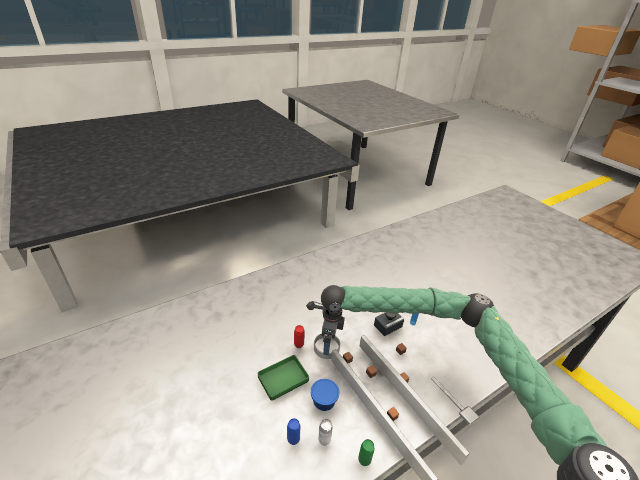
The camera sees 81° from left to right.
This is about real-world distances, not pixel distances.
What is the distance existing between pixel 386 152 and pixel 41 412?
4.906m

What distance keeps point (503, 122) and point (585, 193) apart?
8.549 feet

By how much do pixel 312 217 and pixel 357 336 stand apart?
2.490 meters

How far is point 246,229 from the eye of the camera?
365.2 cm

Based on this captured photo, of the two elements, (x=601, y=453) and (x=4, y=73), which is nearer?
(x=601, y=453)

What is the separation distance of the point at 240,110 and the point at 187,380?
363.7 cm

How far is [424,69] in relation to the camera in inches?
269.48

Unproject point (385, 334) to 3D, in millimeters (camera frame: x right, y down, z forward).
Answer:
(258, 373, 1480)

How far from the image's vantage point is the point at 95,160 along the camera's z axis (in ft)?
10.148

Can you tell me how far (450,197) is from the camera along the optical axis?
4377 millimetres

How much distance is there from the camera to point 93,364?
52.11 inches

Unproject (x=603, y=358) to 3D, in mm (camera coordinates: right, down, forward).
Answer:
(1969, 823, 2606)

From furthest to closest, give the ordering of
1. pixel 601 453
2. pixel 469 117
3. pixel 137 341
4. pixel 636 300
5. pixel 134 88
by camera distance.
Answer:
pixel 469 117, pixel 134 88, pixel 636 300, pixel 137 341, pixel 601 453

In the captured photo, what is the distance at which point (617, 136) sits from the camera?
15.993 feet

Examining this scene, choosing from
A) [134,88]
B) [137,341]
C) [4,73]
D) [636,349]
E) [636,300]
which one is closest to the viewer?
[137,341]

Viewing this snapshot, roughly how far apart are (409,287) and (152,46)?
4305 millimetres

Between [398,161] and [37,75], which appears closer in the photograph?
[37,75]

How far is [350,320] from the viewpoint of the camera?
1.547 meters

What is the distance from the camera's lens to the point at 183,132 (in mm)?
3684

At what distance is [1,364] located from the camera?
4.285 feet

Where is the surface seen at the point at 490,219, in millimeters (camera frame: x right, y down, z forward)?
(1020, -123, 2244)

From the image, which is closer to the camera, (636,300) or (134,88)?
(636,300)

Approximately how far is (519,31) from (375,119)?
4955mm
